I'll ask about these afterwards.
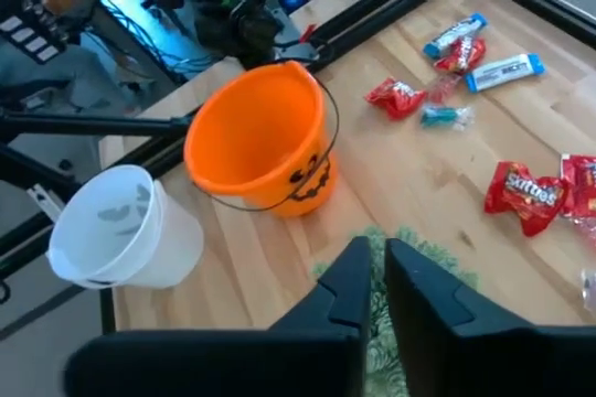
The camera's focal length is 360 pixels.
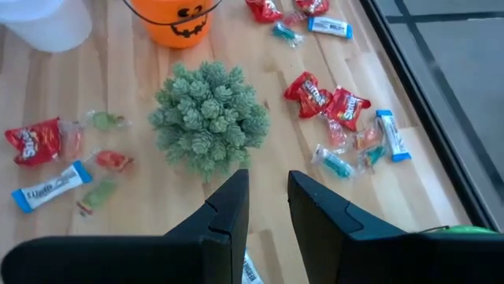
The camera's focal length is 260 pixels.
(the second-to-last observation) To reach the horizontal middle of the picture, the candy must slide left.
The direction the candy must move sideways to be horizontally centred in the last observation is right.
